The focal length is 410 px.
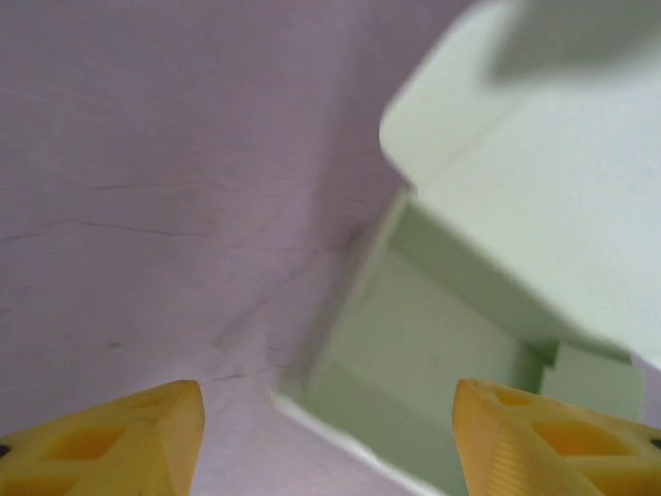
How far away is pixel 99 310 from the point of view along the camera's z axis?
175 mm

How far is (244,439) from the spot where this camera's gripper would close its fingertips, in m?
0.108

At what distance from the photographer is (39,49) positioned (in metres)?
0.188

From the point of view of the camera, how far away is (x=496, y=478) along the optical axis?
7.3 centimetres

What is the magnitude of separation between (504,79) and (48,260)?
0.192 m

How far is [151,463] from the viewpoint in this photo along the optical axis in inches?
2.67

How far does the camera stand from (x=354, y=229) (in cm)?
21.6

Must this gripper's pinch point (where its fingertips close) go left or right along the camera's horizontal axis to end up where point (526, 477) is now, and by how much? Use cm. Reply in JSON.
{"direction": "right", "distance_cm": 3.1}

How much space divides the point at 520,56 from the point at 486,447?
0.112m

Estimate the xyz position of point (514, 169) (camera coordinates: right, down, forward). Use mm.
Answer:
(74, -31, 156)

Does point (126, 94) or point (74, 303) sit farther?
point (126, 94)

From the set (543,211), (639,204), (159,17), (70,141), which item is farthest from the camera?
(159,17)

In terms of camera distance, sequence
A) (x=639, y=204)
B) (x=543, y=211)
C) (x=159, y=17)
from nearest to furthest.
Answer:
(x=639, y=204), (x=543, y=211), (x=159, y=17)

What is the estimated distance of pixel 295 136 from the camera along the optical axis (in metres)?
0.216

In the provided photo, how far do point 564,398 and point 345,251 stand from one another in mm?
131

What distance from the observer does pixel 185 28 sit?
0.210 meters

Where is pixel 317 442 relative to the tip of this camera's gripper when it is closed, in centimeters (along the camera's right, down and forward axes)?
(-0.4, 5.6, 9.7)

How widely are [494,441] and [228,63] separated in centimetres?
21.0

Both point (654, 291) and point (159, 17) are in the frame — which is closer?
point (654, 291)

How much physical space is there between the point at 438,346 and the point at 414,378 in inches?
0.86

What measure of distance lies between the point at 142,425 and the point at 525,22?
5.48 inches

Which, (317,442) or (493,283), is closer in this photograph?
(317,442)

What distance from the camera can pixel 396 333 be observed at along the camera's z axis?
0.211 meters

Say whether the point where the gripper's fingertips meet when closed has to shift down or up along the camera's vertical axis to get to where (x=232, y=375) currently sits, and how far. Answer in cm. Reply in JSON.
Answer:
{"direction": "down", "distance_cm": 2.3}

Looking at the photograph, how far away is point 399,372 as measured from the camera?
0.681 feet

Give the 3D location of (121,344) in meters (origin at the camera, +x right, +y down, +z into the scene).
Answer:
(-0.088, 0.041, 0.175)

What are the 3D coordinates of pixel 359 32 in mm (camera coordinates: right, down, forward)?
(21, -129, 241)
